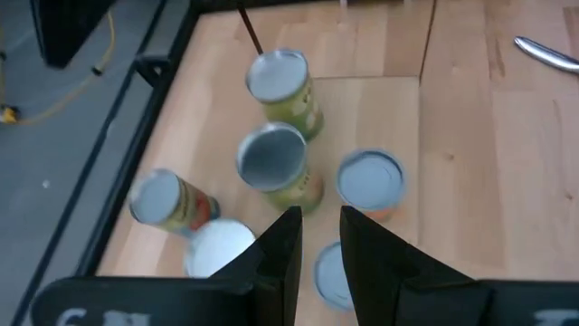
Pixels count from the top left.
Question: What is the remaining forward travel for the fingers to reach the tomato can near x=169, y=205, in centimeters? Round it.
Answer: 17 centimeters along the approach axis.

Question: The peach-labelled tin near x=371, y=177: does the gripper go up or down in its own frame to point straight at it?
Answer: Move down.

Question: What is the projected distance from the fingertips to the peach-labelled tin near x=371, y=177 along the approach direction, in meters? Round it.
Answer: Close to 0.17 meters.

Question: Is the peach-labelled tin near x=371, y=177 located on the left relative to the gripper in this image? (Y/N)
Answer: N.

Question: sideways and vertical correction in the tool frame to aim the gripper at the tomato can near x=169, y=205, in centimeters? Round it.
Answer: Shift 14 centimeters left and 8 centimeters down.

